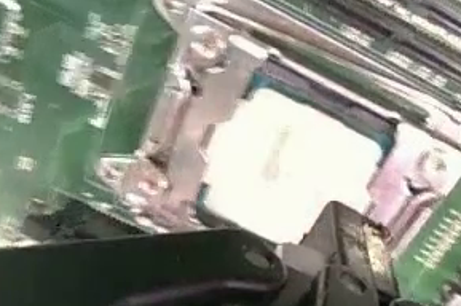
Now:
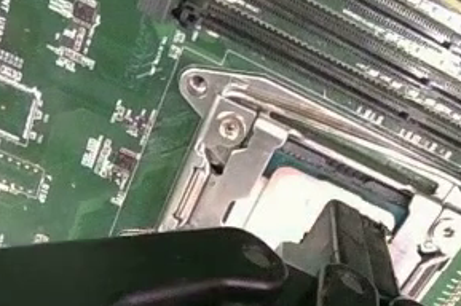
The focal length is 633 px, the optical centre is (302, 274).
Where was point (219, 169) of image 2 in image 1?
[198, 91]
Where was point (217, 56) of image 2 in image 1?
out of view
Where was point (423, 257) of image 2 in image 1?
[413, 192]
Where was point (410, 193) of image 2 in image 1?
[398, 121]
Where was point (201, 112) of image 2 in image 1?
[178, 28]
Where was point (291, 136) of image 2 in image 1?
[271, 55]
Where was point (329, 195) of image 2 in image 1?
[311, 121]
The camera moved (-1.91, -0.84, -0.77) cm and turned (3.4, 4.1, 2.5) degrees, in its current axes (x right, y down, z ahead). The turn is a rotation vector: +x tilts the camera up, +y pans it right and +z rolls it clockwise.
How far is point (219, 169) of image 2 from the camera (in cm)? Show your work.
Match in image 1: (198, 91)
Lens distortion: small
Without the rotation = (198, 91) rotated by (-3.4, -4.1, -2.5) degrees = (146, 134)
Disparity in x = 146 - 219 = -73 px
Pixels from centre = 146 - 302 = -156 px
Depth = (focal length * move right - pixels from centre * move ahead) / disparity = (633 * (-1.91) - (-156) * (-0.77)) / (-73) = (-1209.03 - 120.12) / (-73) = -1329.15 / (-73) = 18.2 cm
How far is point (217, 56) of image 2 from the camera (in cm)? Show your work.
Match in image 1: out of view, so can't triangulate
Estimated depth ≈ 16.6 cm
